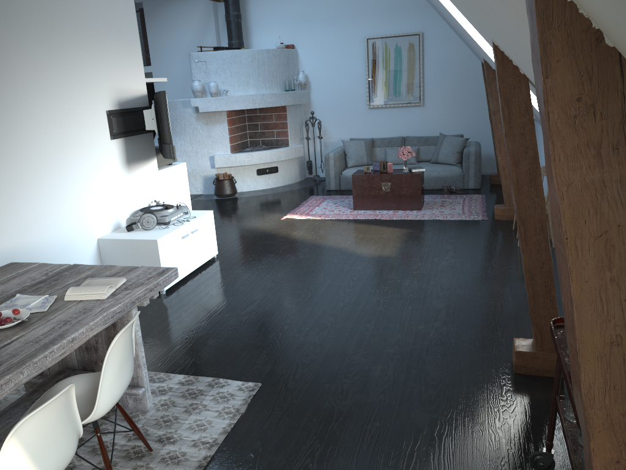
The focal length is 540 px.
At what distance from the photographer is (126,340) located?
2297 millimetres

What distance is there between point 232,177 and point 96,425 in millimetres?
6933

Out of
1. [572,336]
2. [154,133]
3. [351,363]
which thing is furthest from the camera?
[154,133]

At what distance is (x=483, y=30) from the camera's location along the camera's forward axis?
111 inches

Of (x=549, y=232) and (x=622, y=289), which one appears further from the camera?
(x=549, y=232)

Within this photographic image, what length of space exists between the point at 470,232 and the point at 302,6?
556cm

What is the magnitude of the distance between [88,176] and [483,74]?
19.5 ft

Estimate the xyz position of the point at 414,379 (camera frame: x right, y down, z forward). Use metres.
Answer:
(0.60, 0.84, 3.18)

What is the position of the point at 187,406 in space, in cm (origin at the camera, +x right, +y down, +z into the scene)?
(-71, 96, 305)

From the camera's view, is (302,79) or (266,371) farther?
(302,79)

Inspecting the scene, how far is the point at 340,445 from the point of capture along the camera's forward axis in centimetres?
264

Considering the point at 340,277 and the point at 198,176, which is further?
the point at 198,176

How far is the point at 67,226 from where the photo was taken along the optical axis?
14.6ft

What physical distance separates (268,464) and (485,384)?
132 cm

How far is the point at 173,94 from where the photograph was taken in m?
10.4

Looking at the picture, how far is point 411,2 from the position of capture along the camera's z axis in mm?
8939

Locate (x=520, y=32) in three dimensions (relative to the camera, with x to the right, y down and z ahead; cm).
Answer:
(61, -59, 159)

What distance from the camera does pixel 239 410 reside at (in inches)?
117

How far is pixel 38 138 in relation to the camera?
163 inches

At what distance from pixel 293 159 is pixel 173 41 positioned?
318 centimetres

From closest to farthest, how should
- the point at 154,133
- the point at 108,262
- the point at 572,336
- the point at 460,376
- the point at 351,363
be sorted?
the point at 572,336, the point at 460,376, the point at 351,363, the point at 108,262, the point at 154,133

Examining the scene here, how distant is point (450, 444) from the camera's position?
2596 millimetres

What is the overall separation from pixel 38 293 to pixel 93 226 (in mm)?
2149
